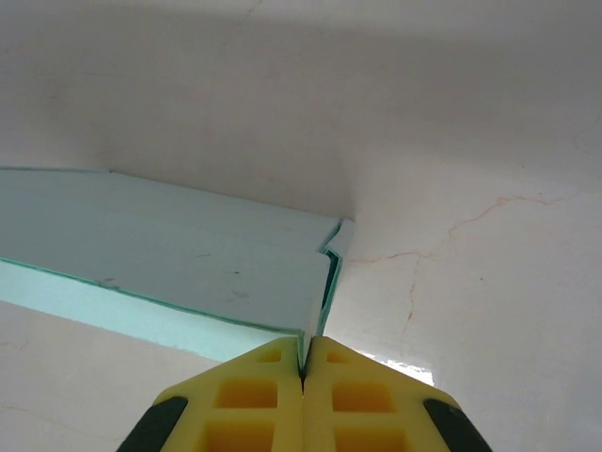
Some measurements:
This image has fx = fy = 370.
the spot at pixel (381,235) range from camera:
20 centimetres.
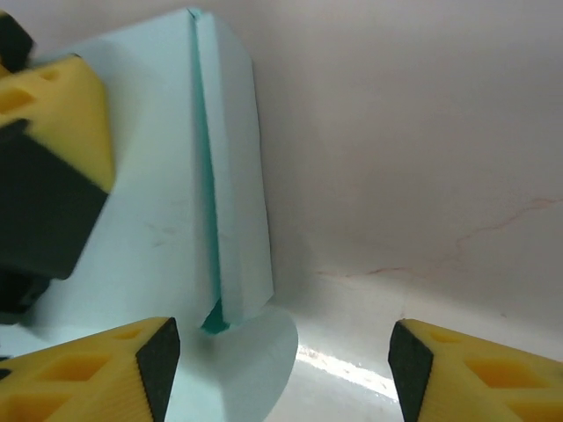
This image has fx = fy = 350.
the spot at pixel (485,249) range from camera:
12 centimetres.
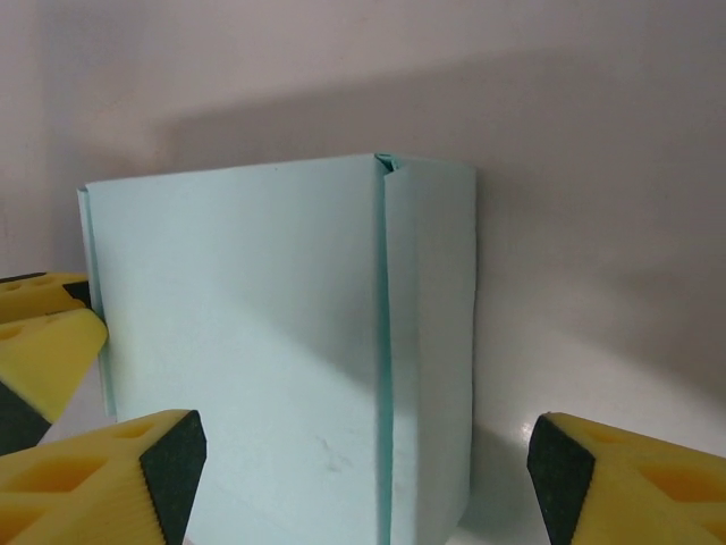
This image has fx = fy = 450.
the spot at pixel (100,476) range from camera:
6 centimetres.
